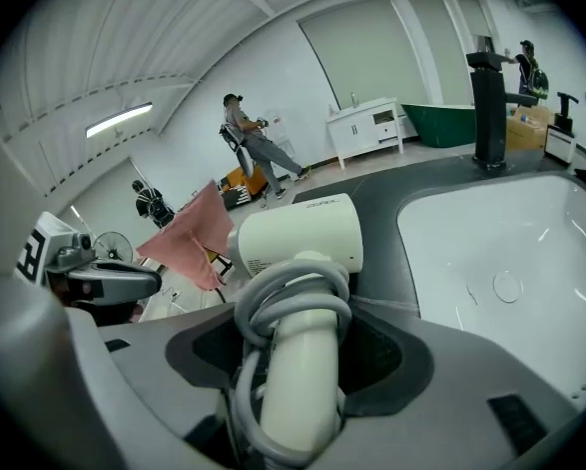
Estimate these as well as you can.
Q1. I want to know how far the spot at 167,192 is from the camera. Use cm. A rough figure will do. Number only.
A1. 326

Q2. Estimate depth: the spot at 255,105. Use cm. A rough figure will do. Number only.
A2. 222

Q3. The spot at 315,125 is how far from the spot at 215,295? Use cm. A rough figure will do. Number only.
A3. 291

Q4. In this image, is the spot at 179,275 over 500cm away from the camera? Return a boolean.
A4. False

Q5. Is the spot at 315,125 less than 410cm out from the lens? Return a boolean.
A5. True

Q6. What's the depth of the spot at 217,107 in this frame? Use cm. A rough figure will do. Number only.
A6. 232

